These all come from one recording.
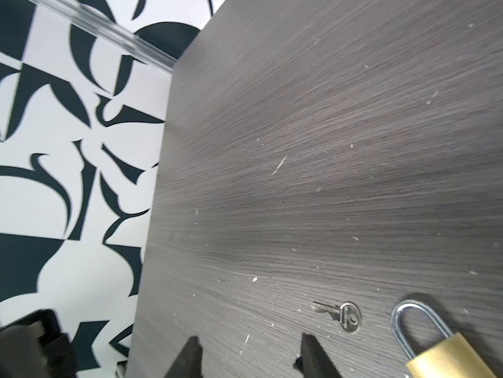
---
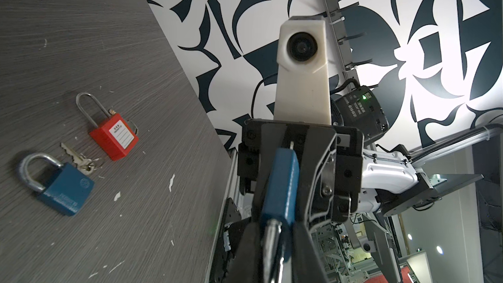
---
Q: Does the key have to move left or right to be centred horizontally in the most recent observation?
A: Right.
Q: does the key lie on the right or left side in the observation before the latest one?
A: Right.
